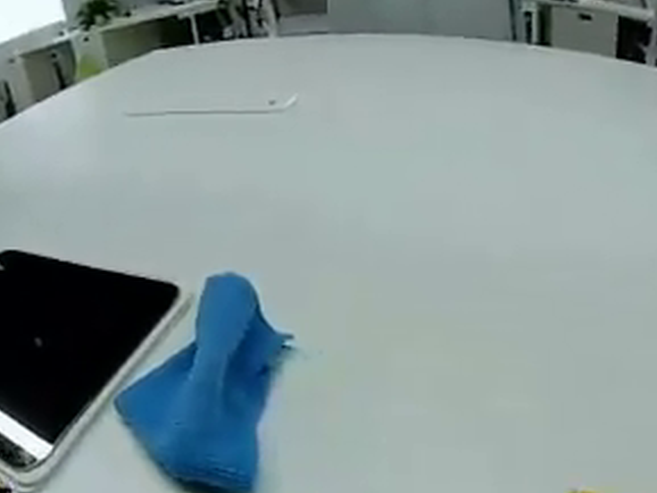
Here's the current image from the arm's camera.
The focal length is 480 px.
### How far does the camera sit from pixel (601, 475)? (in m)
0.169 meters.

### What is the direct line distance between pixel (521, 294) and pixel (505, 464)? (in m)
0.119 meters.

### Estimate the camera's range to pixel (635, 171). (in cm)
40.8 centimeters.

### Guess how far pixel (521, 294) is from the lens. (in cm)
27.4 centimeters.

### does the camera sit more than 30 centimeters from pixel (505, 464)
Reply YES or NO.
NO.

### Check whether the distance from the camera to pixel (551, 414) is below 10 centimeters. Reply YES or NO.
NO.

